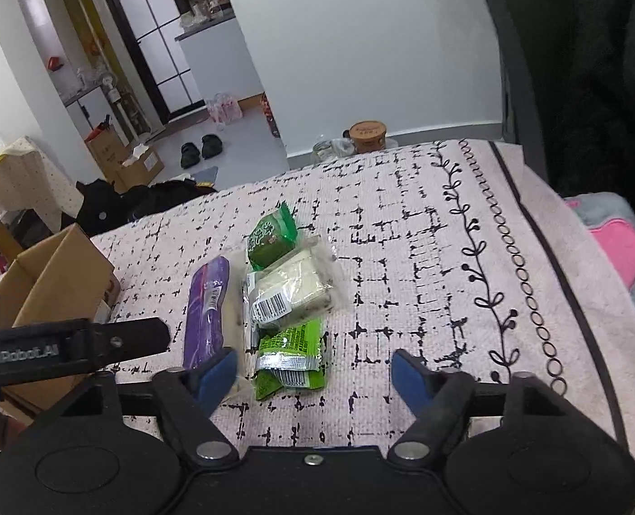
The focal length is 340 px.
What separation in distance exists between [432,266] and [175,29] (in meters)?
3.14

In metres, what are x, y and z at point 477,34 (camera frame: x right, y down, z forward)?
(0.580, -0.820, 0.929)

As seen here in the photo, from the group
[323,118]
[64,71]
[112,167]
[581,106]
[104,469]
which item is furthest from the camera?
[64,71]

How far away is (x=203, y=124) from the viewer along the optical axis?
241.3 cm

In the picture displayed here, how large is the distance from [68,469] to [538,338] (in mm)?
205

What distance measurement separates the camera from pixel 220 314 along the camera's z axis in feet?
0.73

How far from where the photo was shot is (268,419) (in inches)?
7.49

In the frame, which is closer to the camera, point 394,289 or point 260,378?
point 260,378

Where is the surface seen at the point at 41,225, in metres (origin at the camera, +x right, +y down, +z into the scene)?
(-1.443, -0.189, 1.325)

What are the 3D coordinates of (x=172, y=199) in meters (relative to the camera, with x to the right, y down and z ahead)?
(-0.506, -0.209, 1.097)

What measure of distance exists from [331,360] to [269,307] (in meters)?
0.05

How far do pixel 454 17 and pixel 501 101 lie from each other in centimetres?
38.8

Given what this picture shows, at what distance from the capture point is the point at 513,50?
18.0 centimetres

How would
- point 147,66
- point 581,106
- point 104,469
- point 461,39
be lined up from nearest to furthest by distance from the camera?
point 104,469, point 581,106, point 461,39, point 147,66

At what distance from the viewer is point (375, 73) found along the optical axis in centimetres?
109.9

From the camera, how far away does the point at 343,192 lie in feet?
1.06

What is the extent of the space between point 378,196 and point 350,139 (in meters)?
0.97

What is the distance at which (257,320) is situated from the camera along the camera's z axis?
216mm

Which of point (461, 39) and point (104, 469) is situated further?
point (461, 39)

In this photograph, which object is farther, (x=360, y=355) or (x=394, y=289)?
(x=394, y=289)

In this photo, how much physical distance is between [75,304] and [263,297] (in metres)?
0.21

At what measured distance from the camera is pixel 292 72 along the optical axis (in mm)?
1119

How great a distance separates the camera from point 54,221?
3.506 feet
